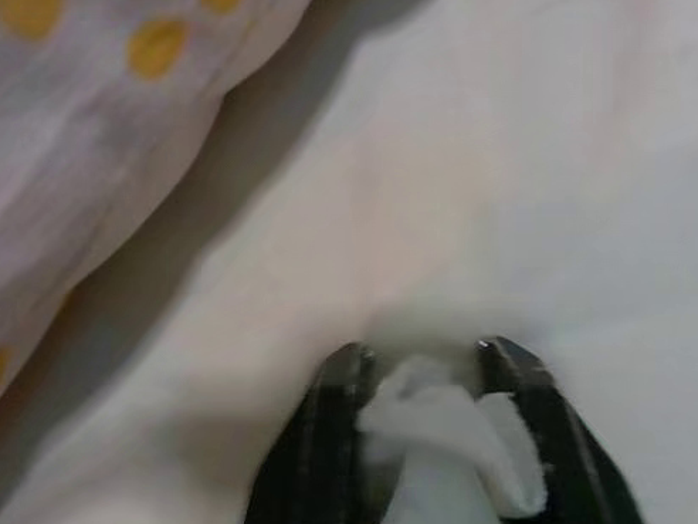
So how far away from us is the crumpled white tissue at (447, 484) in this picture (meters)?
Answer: Somewhere near 0.072 m.
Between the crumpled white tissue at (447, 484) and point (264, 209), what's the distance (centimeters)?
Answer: 7.6 cm
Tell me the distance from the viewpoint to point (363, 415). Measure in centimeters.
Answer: Approximately 8.0 cm.
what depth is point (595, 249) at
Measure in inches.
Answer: Depth: 4.4 in.
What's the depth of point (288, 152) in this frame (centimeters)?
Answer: Close to 13.1 cm.
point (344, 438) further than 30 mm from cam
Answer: yep
